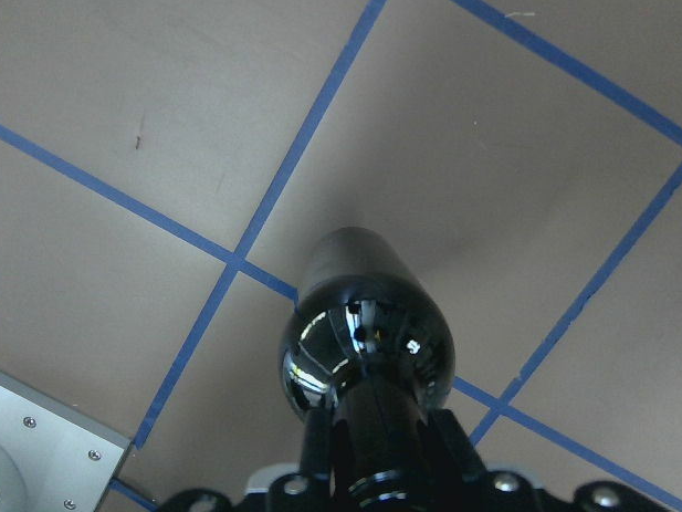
Prompt: camera to the spot at (x=252, y=171) distance pls
Use a full sentence.
Response: From the lens, the spot at (x=252, y=171) is about 14.7 inches away.

Prompt: Quick check: how far is the spot at (x=212, y=278) from the spot at (x=622, y=430)? Use a full sentence.
Response: Measured point to point, the spot at (x=212, y=278) and the spot at (x=622, y=430) are 13.8 inches apart.

Prompt: distance the spot at (x=597, y=426) and the spot at (x=101, y=46)
Use a full sentence.
Response: The spot at (x=597, y=426) and the spot at (x=101, y=46) are 18.6 inches apart.

Prompt: What is the direct line distance between the spot at (x=4, y=169) and the spot at (x=252, y=171)? Use a full sentence.
Response: The direct distance between the spot at (x=4, y=169) and the spot at (x=252, y=171) works out to 7.4 inches.

Prompt: How far does the spot at (x=101, y=46) lie from the point of view of this shot? Use a full sentence.
Response: The z-distance from the camera to the spot at (x=101, y=46) is 14.0 inches.

Prompt: What's the distance from my viewpoint to the spot at (x=622, y=430)? Use a full sentence.
Response: The estimated depth of the spot at (x=622, y=430) from the camera is 16.2 inches.

